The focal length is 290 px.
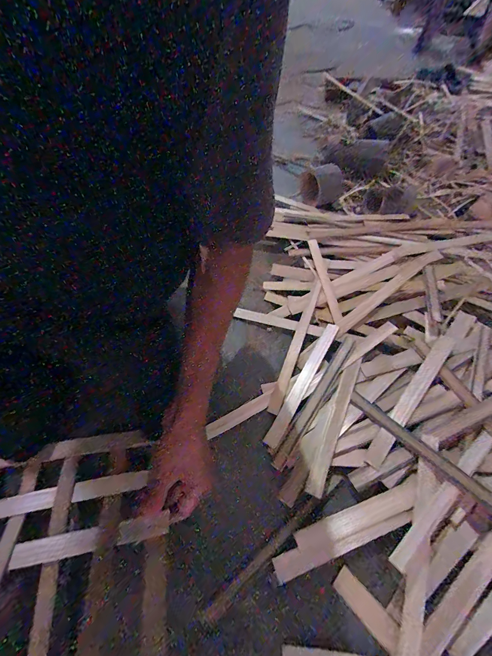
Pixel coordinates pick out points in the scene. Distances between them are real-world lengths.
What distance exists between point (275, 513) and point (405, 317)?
0.375 metres

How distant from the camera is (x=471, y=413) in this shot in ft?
1.284

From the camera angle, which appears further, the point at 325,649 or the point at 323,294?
the point at 323,294

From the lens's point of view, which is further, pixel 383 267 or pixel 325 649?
pixel 383 267

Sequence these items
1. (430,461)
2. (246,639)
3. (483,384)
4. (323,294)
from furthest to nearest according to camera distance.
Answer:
(323,294)
(483,384)
(430,461)
(246,639)

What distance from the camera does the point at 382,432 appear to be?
15.27 inches

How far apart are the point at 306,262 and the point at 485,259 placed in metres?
0.324

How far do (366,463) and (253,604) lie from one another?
20.4 centimetres

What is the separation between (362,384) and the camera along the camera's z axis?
437 mm

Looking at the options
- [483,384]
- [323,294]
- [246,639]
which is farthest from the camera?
[323,294]

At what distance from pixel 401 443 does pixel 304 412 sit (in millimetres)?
130

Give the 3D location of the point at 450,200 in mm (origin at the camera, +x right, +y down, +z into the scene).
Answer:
(367, -228, 513)

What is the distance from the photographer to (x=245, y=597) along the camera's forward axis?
1.029 ft

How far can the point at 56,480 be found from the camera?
35.9 cm

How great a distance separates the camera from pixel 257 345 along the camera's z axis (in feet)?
1.582

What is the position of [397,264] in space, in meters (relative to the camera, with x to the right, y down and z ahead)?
(0.302, -0.126, 0.568)

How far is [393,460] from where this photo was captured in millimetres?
369

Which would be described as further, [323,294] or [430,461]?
[323,294]

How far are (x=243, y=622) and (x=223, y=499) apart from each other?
114mm

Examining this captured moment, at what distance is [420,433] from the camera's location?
374 mm

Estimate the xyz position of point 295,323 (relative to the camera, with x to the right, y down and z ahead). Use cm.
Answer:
(8.8, -0.7, 51.3)

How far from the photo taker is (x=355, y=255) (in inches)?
23.86

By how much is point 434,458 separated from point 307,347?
22.6cm
